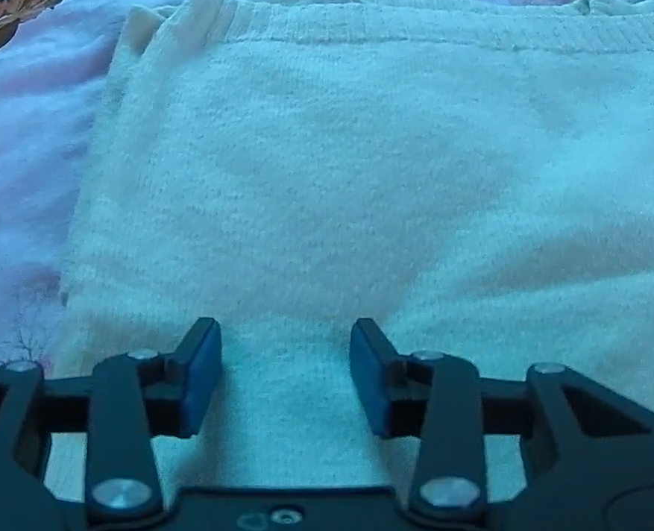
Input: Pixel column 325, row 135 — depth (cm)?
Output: 21.5 cm.
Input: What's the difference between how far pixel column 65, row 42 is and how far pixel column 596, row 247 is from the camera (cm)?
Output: 7.9 cm.
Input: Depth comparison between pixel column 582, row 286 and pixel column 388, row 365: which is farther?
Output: Pixel column 582, row 286.
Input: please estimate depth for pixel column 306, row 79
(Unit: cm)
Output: 23.3 cm.
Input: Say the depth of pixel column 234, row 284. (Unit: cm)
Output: 17.4 cm.
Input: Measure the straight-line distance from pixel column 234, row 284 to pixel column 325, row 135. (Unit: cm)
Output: 7.6 cm.
